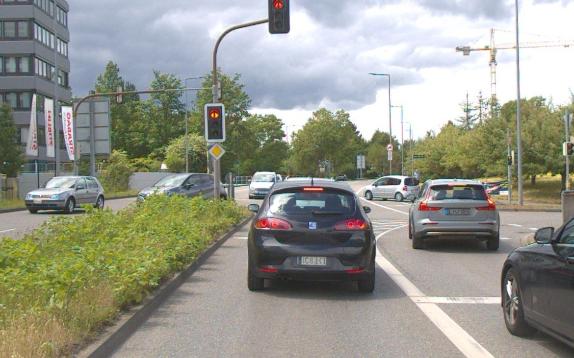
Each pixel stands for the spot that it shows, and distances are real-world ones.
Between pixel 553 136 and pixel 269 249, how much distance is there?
46295 mm

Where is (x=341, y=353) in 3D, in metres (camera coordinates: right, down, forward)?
(0.48, 1.46, 6.96)

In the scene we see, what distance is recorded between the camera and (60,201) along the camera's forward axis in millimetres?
30874

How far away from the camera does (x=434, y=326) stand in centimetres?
824

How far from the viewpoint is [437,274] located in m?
12.7

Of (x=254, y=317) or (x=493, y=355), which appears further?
(x=254, y=317)

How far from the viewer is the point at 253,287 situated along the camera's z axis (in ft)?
35.4

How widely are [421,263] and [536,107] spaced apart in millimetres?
41027

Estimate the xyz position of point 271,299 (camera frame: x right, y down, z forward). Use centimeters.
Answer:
(-19, 145, 995)

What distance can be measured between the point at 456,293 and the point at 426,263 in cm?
389

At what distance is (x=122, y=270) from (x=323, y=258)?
2574 mm

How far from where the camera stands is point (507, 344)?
7.41 meters

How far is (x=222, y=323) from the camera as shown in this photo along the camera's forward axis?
27.6 ft

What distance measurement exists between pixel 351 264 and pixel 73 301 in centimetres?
390

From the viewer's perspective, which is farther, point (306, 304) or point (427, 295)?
point (427, 295)

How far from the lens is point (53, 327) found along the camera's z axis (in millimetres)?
6018

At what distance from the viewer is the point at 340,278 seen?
9943mm

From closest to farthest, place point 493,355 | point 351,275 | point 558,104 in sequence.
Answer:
point 493,355 < point 351,275 < point 558,104

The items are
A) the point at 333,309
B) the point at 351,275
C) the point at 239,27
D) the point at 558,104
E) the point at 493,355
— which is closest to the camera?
the point at 493,355

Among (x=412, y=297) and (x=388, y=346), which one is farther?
(x=412, y=297)

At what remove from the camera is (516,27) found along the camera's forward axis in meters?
37.0

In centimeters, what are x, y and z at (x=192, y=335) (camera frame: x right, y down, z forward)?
(-91, 144, 764)

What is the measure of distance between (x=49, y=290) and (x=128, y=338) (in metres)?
0.86
